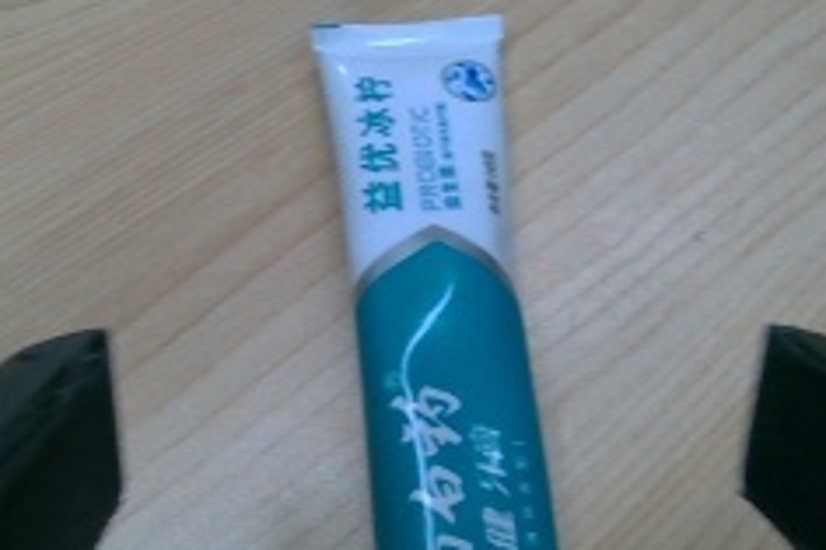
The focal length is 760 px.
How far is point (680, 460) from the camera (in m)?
0.151
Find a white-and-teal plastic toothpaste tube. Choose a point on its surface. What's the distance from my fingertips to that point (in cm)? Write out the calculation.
Where the fingertips would meet: pixel (419, 366), depth ≈ 11.2 cm
White-and-teal plastic toothpaste tube: pixel (460, 488), depth ≈ 13.2 cm
Forward = object depth - fingertip depth = 13.2 - 11.2 = 2.0 cm
Right of the fingertips ≈ 0.9 cm
Down from the fingertips ≈ 2.3 cm
Distance = √(forward² + right² + down²) = √(2.0² + 0.9² + 2.3²) = 3.2 cm
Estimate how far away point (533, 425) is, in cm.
14.1
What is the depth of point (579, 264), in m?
0.168
